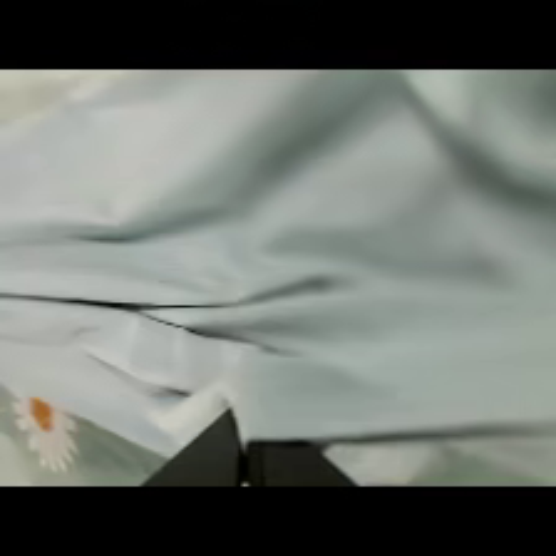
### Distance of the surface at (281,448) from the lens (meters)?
Approximately 0.153 m.

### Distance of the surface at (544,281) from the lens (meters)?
Approximately 0.266 m.

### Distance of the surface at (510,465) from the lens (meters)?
Approximately 0.289 m.

